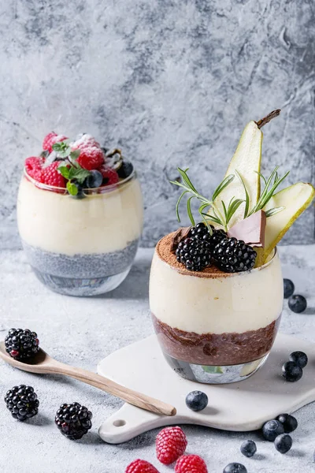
- Give the depth of the glass of layered dessert at (79, 215) relative to the camera. No need to be exact.
- about 83 centimeters
- Can you tell how far the white custard layer at (216, 298) is from the camera? No need to be exact.
- about 70 centimeters
- What is the distance between the blackberry at (234, 255) and the clear drinking glass at (216, 318), measured point to point? No need to be exact.
- about 4 centimeters
- How far off is the glass of layered dessert at (79, 215) from the raspberry at (170, 445)? No need to be exact.
- about 22 centimeters
- What depth would a depth sensor at the camera report for point (108, 20)? No need to be exact.
- about 86 centimeters
- How far into the scene is the clear drinking glass at (216, 318), counting from the camera? No need to be exact.
- about 70 centimeters
- Say the depth of the raspberry at (170, 445). No need to be exact.
- about 67 centimeters
